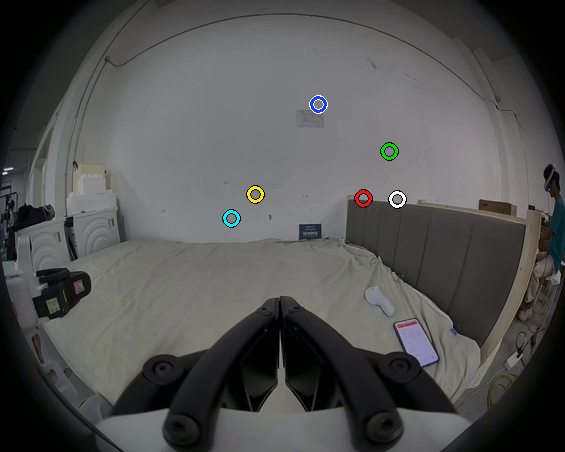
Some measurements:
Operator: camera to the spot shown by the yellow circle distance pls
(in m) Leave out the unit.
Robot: 1.24
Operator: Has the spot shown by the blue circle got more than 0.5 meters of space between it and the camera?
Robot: Yes
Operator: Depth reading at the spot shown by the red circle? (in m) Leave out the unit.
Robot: 1.24
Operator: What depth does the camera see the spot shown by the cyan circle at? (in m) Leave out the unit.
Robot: 1.27
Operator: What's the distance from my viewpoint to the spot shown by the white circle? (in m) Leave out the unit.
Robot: 1.25
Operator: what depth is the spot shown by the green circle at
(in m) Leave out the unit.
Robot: 1.17
